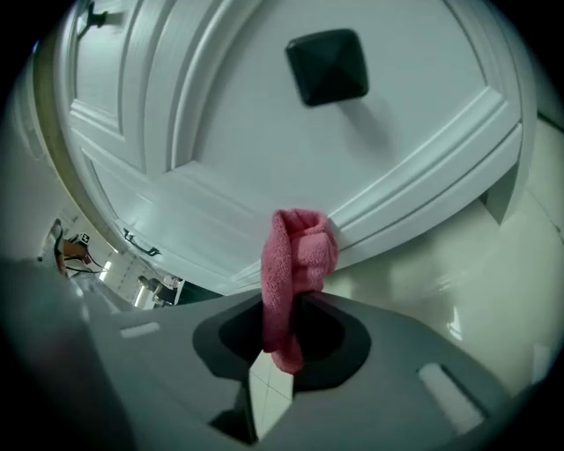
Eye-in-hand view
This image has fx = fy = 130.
Input: Where along the depth axis is point (355, 234), counting from the camera? Roughly is fine.
Output: 4 inches
Input: In this picture, how far from the camera is point (183, 180)? Roughly is fine.
Output: 4 inches
Input: Estimate the distance between the camera and point (329, 224). Roughly is fine.
Output: 4 inches
Input: What's the as-the-crow-flies distance from point (177, 149) to point (303, 134)? Roughly is fine.
Output: 3 inches
Input: Say the depth of point (303, 134). Roughly is fine.
Output: 3 inches
Input: From where this photo was taken, how far away is point (282, 244)? Roughly is fine.
Output: 4 inches
Input: I need the actual distance from point (282, 244) to point (329, 224), not the on-screen one. Roughly is fine.
Output: 2 inches
